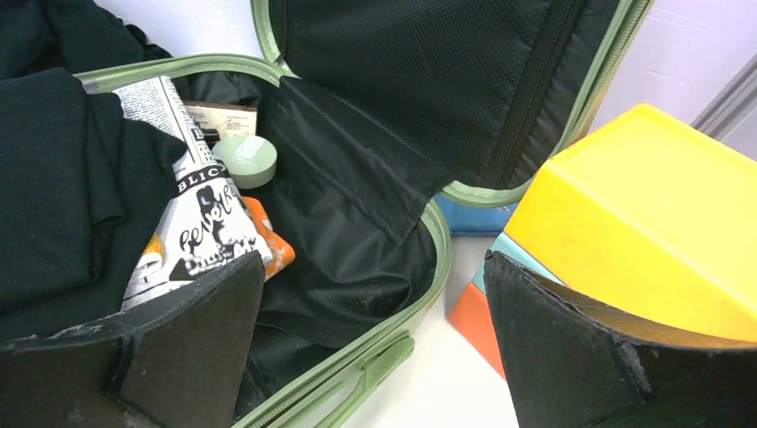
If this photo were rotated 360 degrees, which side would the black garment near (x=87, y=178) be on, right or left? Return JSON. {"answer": "left"}
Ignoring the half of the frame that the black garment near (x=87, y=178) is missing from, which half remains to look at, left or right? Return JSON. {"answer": "left"}
